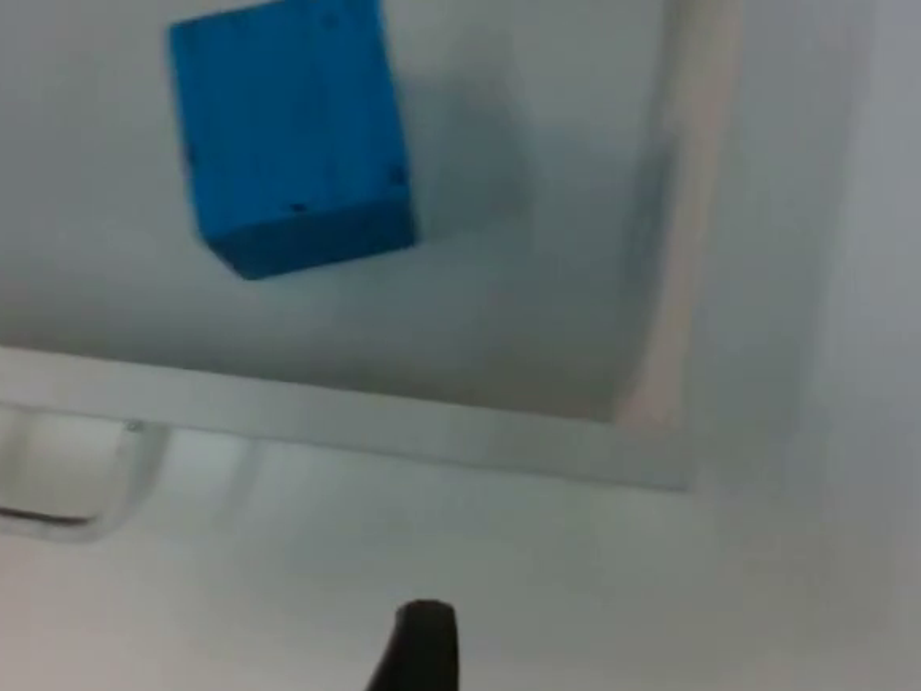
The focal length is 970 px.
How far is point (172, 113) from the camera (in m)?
0.291
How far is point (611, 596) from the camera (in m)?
0.259
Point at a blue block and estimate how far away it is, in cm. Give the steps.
Location: (296, 160)
Edge pixels: (186, 154), (398, 115)
Apparent size = sqrt((398 - 186)^2 + (154 - 115)^2) = 216 px
Physical size: about 5.2 cm
Depth = focal length * physical size / apparent size = 970 * 5.2 / 216 = 23.4 cm
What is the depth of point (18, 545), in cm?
26.6
